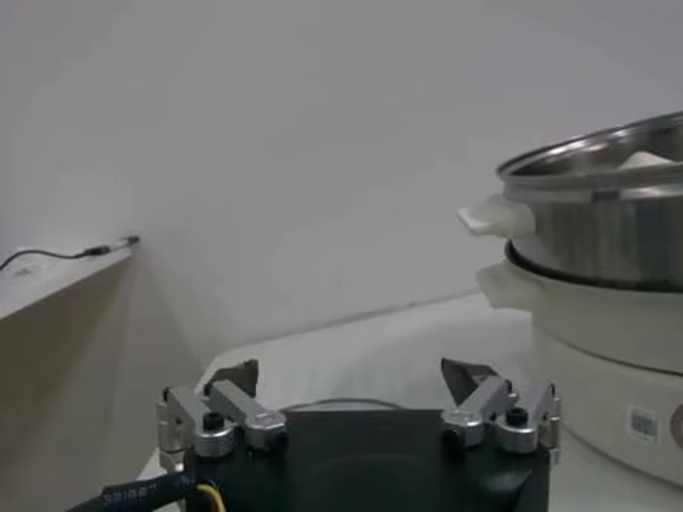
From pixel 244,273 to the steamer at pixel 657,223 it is 59 cm.
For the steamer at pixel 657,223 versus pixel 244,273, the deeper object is pixel 244,273.
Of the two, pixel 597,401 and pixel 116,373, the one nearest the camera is pixel 597,401.
